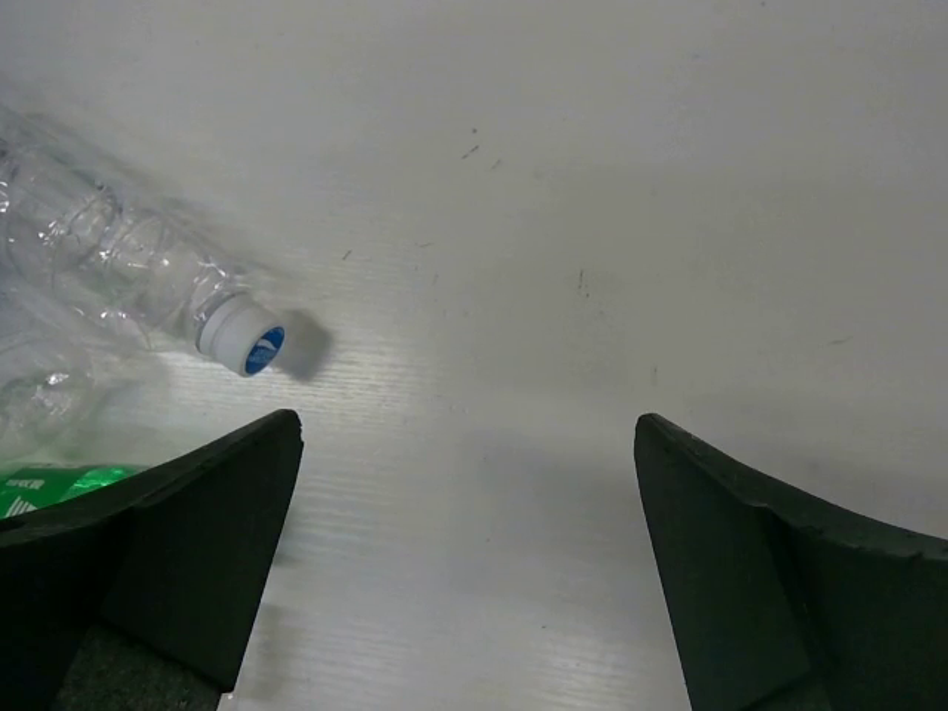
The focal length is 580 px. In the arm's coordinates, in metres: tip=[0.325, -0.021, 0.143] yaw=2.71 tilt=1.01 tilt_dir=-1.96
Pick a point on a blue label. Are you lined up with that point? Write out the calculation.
Blue label: at (268, 347)
Going straight down, the gripper lands at: (495, 428)
Gap right in the picture ~ -0.096 m
Gap up in the picture ~ 0.035 m
Picture right, in the arm's axes = (cos(yaw), sin(yaw)) = (cos(2.71), sin(2.71)) = (-0.908, 0.418)
Picture up, in the arm's axes = (-sin(yaw), cos(yaw)) = (-0.418, -0.908)
Move = gap right * picture right + gap up * picture up = -0.096 * (-0.908, 0.418) + 0.035 * (-0.418, -0.908) = (0.073, -0.072) m
New position = tip + move = (0.325, -0.021) + (0.073, -0.072) = (0.398, -0.093) m
Length of the move = sqrt(0.073**2 + (-0.072)**2) = 0.103 m
Lined up (within 0.02 m)? 0.103 >= 0.02, so no
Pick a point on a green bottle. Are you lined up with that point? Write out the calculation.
Green bottle: at (31, 488)
Going straight down, the gripper lands at: (495, 428)
Gap right in the picture ~ -0.190 m
Gap up in the picture ~ -0.026 m
Picture right, in the arm's axes = (cos(yaw), sin(yaw)) = (cos(2.71), sin(2.71)) = (-0.908, 0.418)
Picture up, in the arm's axes = (-sin(yaw), cos(yaw)) = (-0.418, -0.908)
Move = gap right * picture right + gap up * picture up = -0.190 * (-0.908, 0.418) + (-0.026) * (-0.418, -0.908) = (0.183, -0.056) m
New position = tip + move = (0.325, -0.021) + (0.183, -0.056) = (0.508, -0.077) m
Length of the move = sqrt(0.183**2 + (-0.056)**2) = 0.191 m
Lined up (within 0.02 m)? 0.191 >= 0.02, so no
